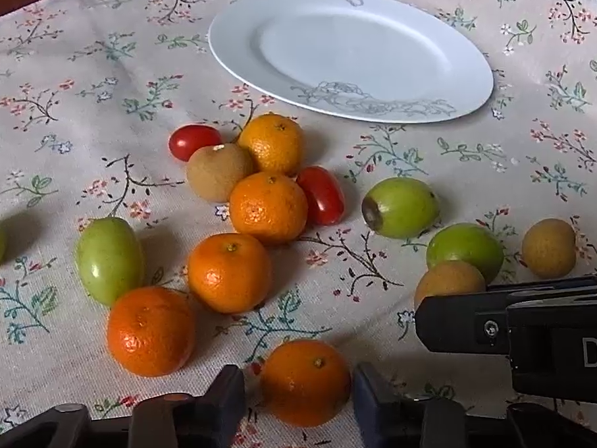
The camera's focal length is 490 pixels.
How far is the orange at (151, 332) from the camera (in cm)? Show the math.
Real span ≈ 3.1 cm
Edges: (151, 286), (151, 376)
Apparent span = 376 − 286 = 90 px
Depth = focal length × real span ÷ apparent span = 490 × 3.1 ÷ 90 = 16.9 cm
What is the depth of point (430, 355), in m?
0.186
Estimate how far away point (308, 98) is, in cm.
27.2
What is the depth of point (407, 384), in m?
0.177
